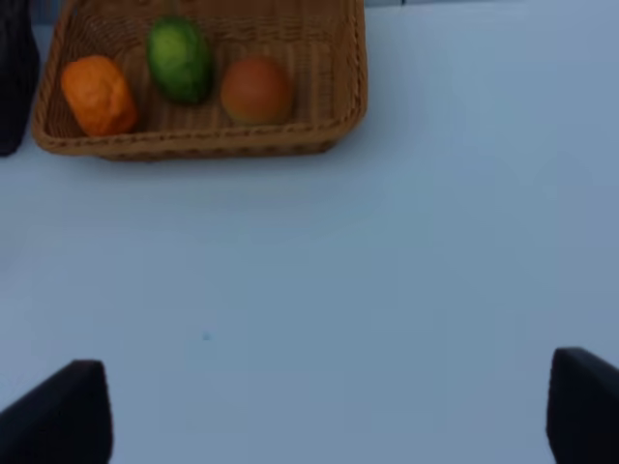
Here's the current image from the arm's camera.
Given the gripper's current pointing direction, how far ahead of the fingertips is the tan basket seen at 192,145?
15.2 inches
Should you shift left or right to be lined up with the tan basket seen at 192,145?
Left
